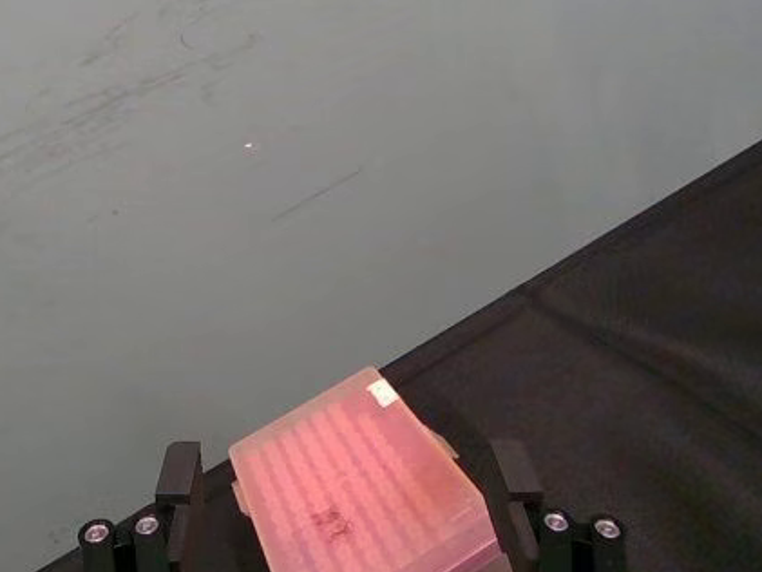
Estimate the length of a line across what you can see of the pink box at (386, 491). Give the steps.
Physical span ≈ 7.7 cm
Edges: (268, 560), (452, 454)
Apparent span = √((452 − 268)² + (560 − 454)²) = 212 px
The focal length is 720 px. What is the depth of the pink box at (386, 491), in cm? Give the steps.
Depth = focal length × physical span / apparent span = 720 × 7.7 / 212 = 26.2 cm
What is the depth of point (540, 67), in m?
0.833
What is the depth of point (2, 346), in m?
0.701
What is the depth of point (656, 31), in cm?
87.8
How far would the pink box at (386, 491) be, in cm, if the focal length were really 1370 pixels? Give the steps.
Depth = focal length × physical span / apparent span = 1370 × 7.7 / 212 = 49.8 cm
